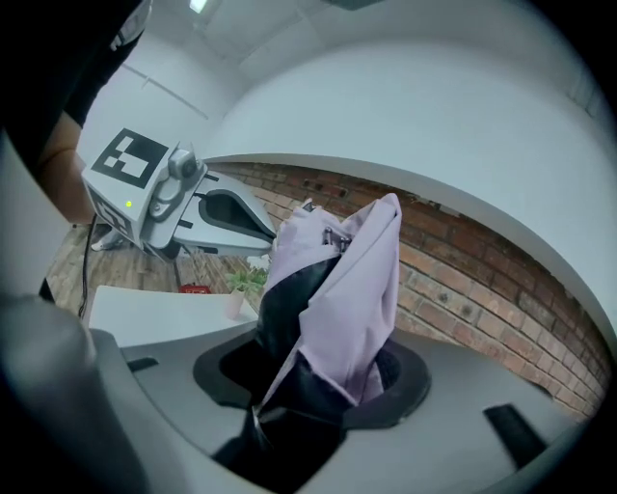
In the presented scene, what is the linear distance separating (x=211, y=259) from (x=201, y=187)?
1.00 metres

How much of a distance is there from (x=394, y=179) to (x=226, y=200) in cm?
42.3

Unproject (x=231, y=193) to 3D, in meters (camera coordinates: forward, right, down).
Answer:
(0.142, -0.085, -0.058)

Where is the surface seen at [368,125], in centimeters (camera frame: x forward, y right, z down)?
(37.2, 19.0, -39.1)

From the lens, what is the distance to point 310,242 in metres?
0.08

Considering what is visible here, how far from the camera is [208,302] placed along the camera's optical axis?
1.621 ft

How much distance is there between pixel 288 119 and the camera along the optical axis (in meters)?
0.61

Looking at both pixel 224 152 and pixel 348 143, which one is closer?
pixel 348 143

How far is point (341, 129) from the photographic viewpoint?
0.42 metres

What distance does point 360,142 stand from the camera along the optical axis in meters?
0.38

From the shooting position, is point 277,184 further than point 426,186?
Yes

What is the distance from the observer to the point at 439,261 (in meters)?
0.33

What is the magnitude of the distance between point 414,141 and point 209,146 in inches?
85.17

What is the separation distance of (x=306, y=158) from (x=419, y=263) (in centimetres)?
53.1

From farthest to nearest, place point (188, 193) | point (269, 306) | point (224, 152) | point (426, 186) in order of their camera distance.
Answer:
point (224, 152), point (426, 186), point (188, 193), point (269, 306)

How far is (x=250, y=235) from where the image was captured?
14.1 centimetres

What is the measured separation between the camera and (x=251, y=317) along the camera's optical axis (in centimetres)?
55.6

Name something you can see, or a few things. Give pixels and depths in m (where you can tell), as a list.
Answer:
- small potted plant (246,280): 0.491 m
- folded umbrella (336,298)
